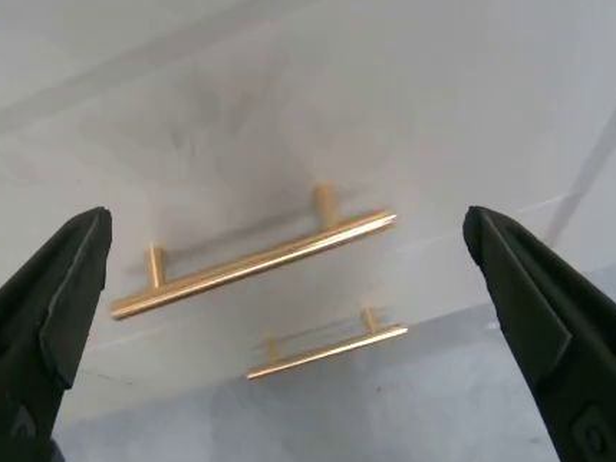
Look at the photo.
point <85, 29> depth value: 14.2 centimeters.
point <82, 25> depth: 14.1 centimeters.
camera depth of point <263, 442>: 64.9 centimeters.
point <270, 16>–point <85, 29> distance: 6.2 centimeters.
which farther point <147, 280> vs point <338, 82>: Point <147, 280>.
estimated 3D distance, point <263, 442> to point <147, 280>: 44.8 centimeters.
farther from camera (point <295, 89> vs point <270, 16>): Point <295, 89>.
